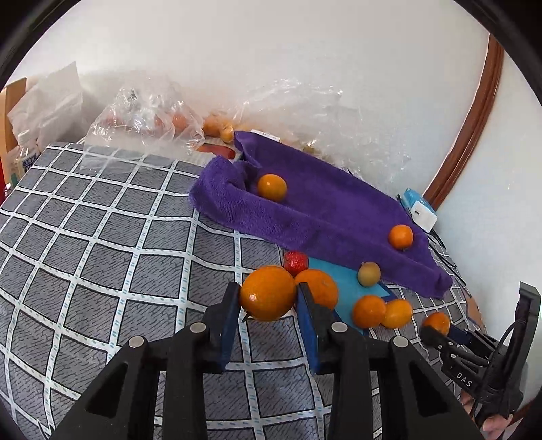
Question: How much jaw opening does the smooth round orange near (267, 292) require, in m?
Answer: 0.032

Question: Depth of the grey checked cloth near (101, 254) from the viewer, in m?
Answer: 0.121

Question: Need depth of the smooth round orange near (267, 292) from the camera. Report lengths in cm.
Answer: 10.3

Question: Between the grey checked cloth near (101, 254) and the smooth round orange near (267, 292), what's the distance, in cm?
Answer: 12.8

